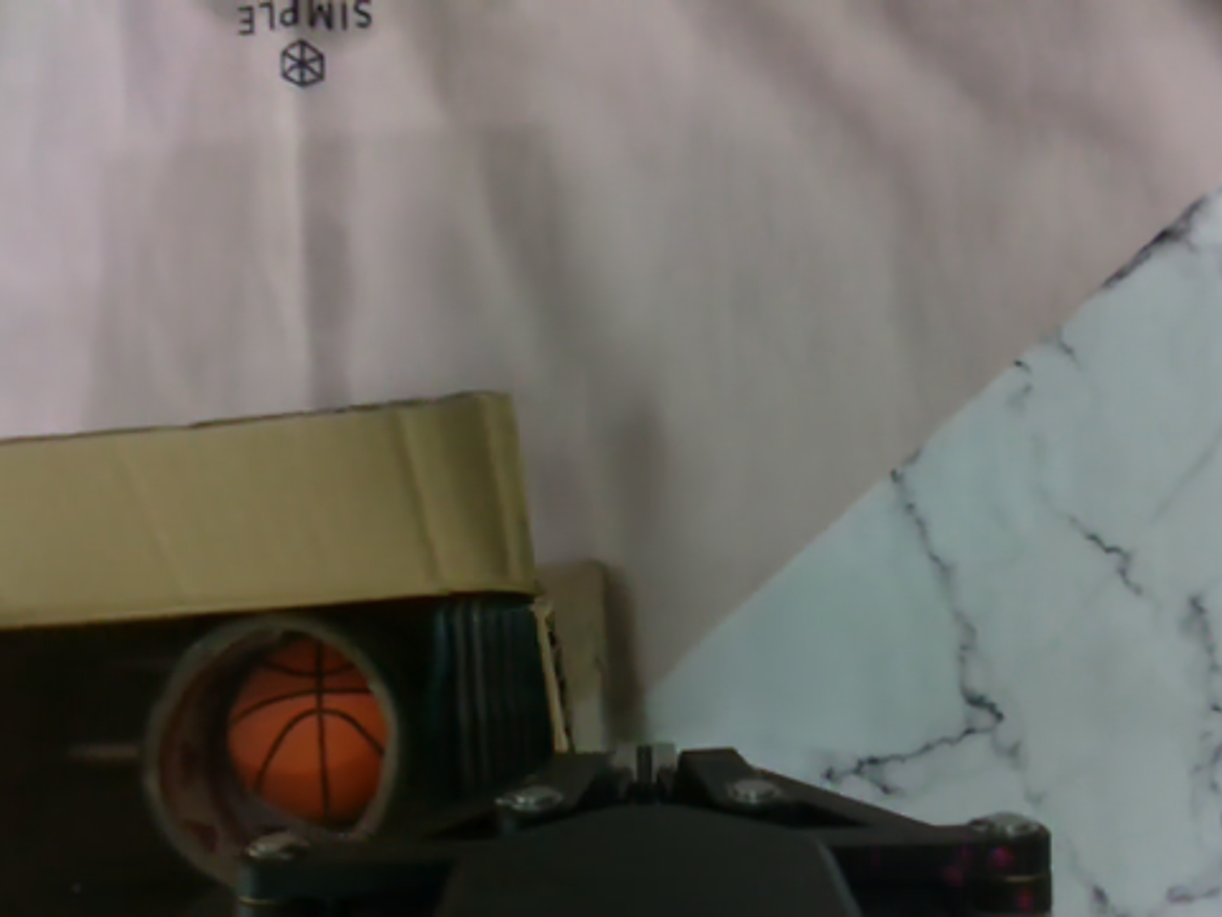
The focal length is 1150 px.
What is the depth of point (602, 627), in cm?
41.7
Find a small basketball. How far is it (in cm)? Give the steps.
Pixel: (309, 717)
Edges: (275, 805), (348, 659)
Span in pixels = √((348 - 275)² + (805 - 659)²) = 163 px
Real span ≈ 5.2 cm
Distance = focal length · real span / span in pixels = 1150 · 5.2 / 163 = 36.7 cm
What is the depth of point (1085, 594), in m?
0.424
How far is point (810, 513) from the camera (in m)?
0.429
